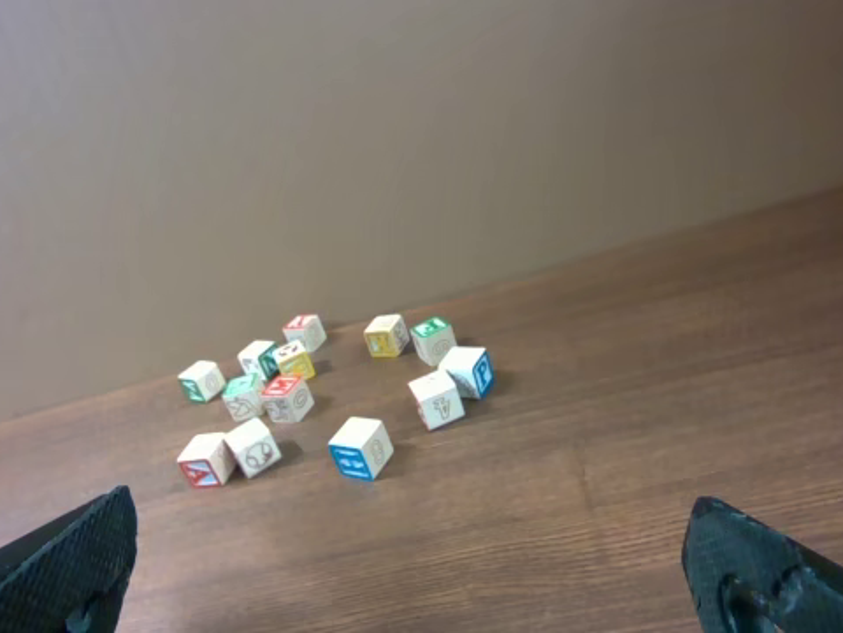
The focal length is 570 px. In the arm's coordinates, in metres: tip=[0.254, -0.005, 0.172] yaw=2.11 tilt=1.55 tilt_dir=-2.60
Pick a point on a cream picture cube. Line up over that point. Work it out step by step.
Cream picture cube: at (250, 440)
Going straight down, the gripper lands: below the picture
Offset right in the picture ≈ -0.175 m
Offset up in the picture ≈ 0.282 m
Picture right, in the arm's axes = (cos(yaw), sin(yaw)) = (cos(2.11), sin(2.11)) = (-0.513, 0.858)
Picture up, in the arm's axes = (-sin(yaw), cos(yaw)) = (-0.858, -0.513)
Move = offset right × picture right + offset up × picture up = -0.175 × (-0.513, 0.858) + 0.282 × (-0.858, -0.513) = (-0.152, -0.295) m
Goal = tip + move = (0.254, -0.005) + (-0.152, -0.295) = (0.102, -0.300) m
Distance to move = √((-0.152)² + (-0.295)²) = 0.332 m
Lined up already (within 0.02 m)? 0.332 ≥ 0.02, so no
